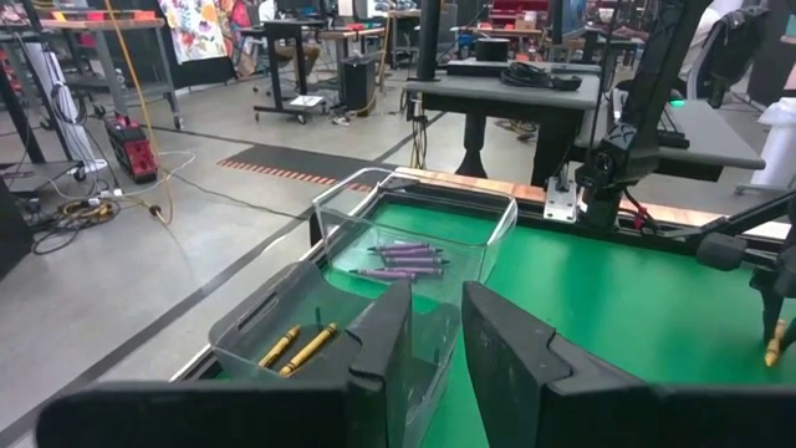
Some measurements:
Gripper needs to go left or right to reach the gold-yellow crayon near (289, 337)?
Answer:
It's left for the gold-yellow crayon near (289, 337).
Where's the purple crayon near (368, 273) relative to the claw, left or right?
Answer:
Left for the purple crayon near (368, 273).
